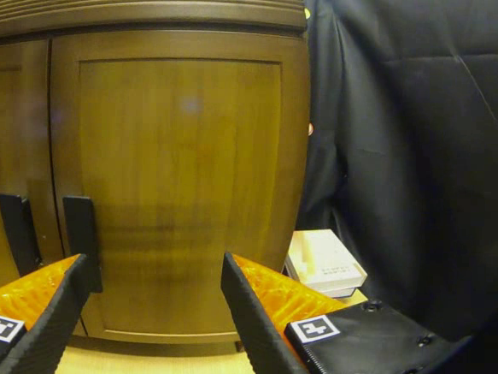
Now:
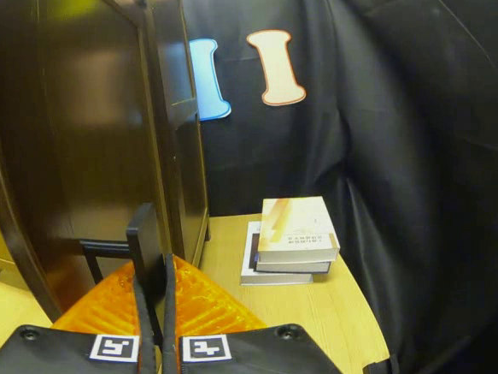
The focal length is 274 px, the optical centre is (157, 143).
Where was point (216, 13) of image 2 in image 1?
hidden
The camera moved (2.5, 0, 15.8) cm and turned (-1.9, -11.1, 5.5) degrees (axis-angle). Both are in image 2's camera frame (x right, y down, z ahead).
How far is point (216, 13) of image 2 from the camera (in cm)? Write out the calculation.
Same point in image 1: hidden, so can't triangulate
Depth ≈ 41.4 cm
